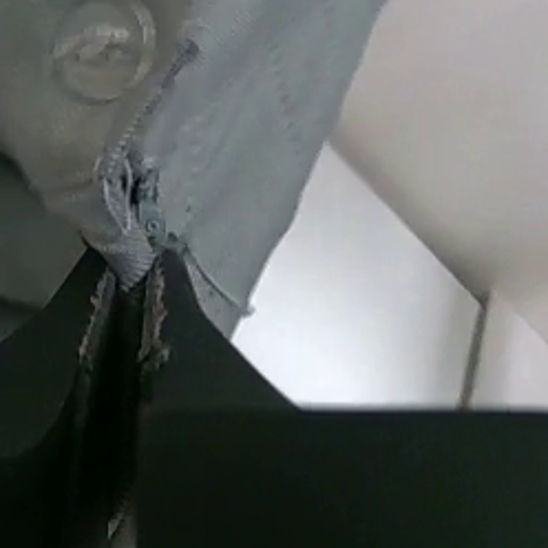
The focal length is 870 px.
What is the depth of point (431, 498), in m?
0.032
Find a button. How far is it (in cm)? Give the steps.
Pixel: (104, 54)
Edges: (54, 49), (153, 49)
Apparent span = 153 - 54 = 99 px
True span: about 1.6 cm
Depth = focal length * true span / apparent span = 870 * 1.6 / 99 = 14.1 cm
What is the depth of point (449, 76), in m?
0.853
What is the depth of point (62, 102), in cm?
13.6
